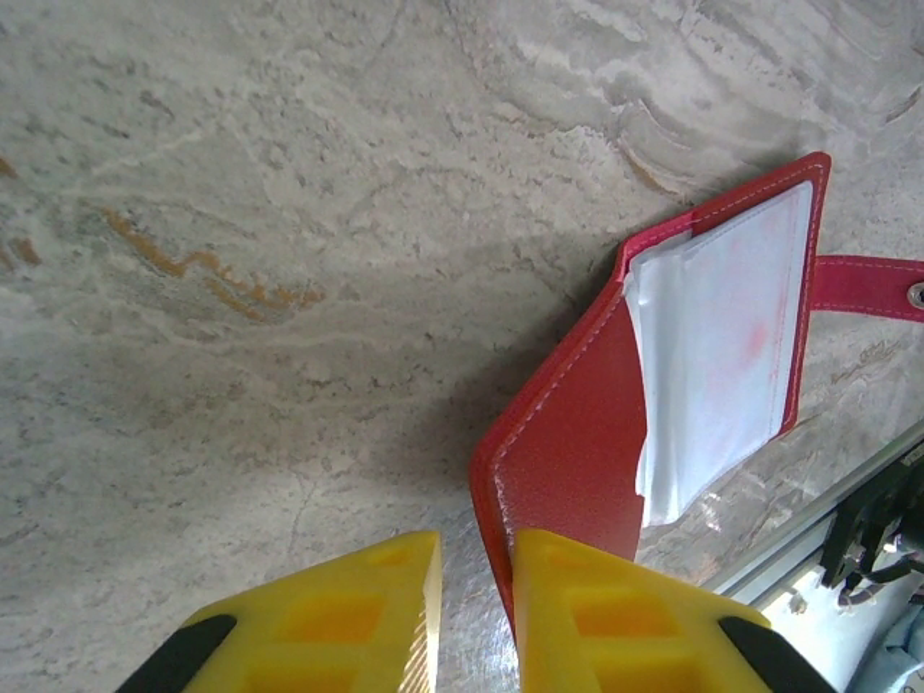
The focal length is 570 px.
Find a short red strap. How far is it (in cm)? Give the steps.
Pixel: (884, 288)
Edge pixels: (867, 313), (873, 257)
Size in pixels = sqrt((873 - 867)^2 + (313 - 257)^2) = 56 px
Real size ≈ 1.9 cm
Depth = focal length * real size / size in pixels = 570 * 1.9 / 56 = 19.3 cm
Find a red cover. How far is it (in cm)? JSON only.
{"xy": [553, 465], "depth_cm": 12.7}
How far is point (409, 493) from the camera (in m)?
0.125
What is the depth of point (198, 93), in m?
0.075
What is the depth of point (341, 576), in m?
0.072
